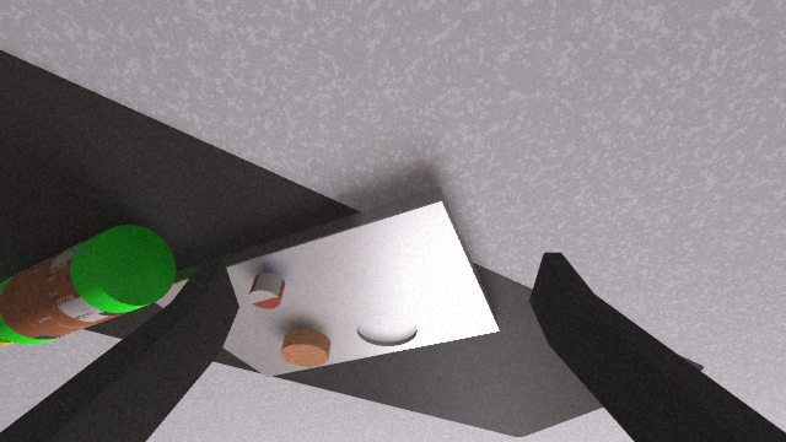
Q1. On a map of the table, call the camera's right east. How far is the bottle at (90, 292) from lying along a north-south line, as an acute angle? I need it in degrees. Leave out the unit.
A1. 62

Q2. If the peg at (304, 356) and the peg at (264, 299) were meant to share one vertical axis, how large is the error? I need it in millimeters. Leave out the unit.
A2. 70

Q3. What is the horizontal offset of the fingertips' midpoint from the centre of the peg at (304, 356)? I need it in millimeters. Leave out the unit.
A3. 164

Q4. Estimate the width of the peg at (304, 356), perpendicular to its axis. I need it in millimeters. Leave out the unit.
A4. 33

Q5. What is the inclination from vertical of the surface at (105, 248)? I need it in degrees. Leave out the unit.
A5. 0

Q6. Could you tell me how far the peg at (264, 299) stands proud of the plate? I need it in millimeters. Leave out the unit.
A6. 12

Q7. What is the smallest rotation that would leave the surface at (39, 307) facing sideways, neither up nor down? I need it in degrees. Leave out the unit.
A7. 62

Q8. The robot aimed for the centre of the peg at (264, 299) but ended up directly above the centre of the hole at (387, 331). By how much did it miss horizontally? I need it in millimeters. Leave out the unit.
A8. 88

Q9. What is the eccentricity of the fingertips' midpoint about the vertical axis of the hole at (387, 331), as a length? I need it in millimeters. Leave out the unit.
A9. 137

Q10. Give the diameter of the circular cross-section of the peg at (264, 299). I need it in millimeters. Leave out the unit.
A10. 18

